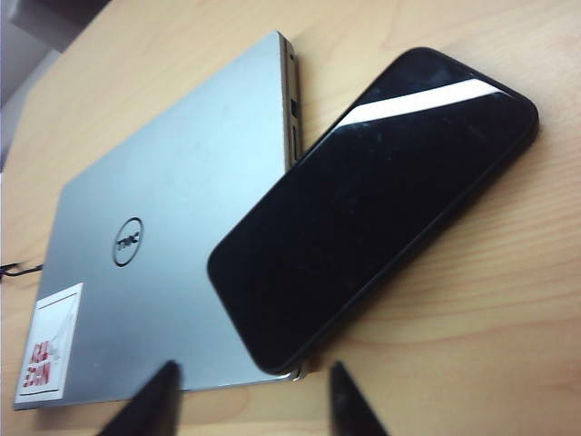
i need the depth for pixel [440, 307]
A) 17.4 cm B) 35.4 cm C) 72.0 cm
A
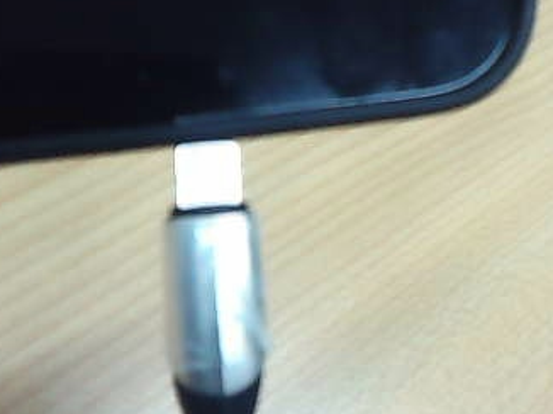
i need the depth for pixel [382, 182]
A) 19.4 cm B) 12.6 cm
A
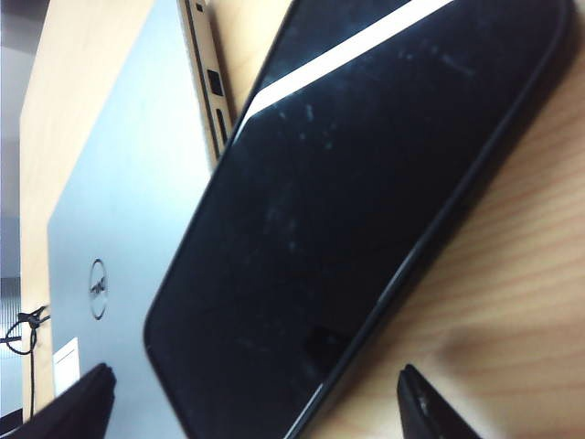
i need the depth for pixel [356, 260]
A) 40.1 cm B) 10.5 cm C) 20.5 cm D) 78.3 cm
B
